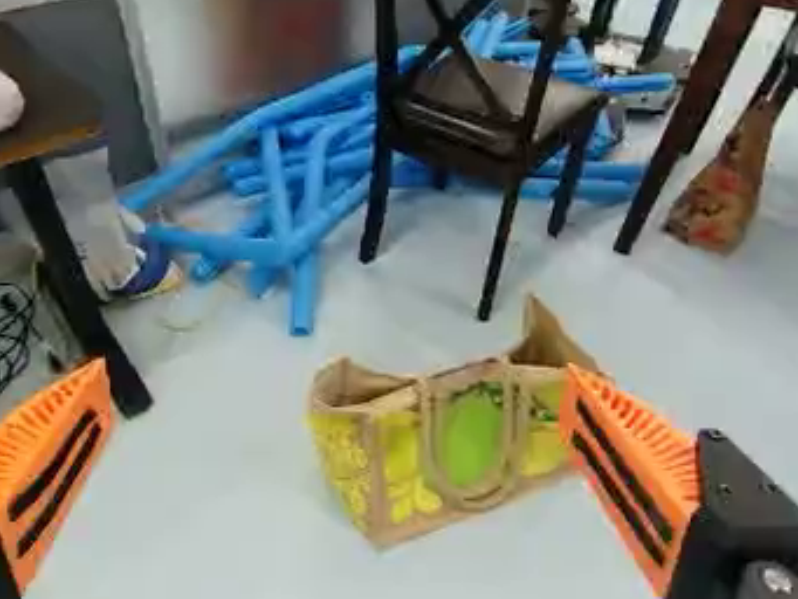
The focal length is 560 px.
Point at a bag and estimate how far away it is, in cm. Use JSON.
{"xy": [714, 211], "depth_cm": 151.8}
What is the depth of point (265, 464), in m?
1.08
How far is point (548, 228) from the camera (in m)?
1.66
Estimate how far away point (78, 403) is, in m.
0.15
